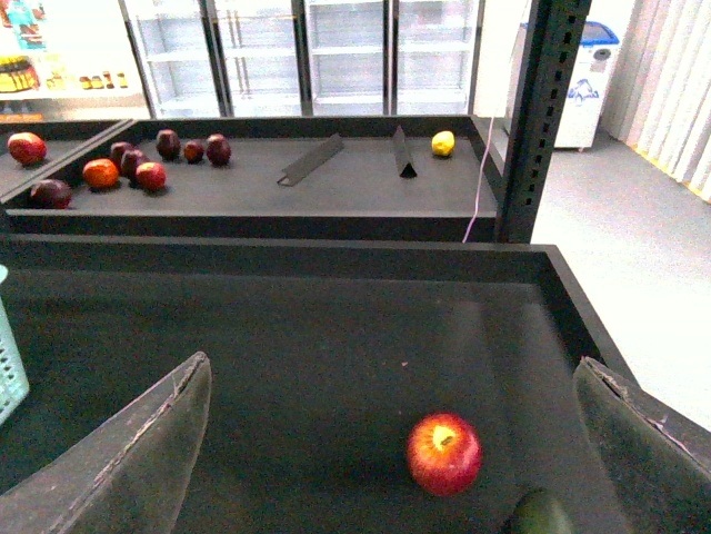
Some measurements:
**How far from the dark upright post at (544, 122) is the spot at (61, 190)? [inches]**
43.0 in

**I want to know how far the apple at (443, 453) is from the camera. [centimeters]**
45.8 cm

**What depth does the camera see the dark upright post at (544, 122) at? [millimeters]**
669 mm

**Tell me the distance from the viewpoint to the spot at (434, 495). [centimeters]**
48.0 cm

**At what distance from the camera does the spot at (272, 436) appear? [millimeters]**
549 mm

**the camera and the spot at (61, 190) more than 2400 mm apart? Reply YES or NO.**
NO

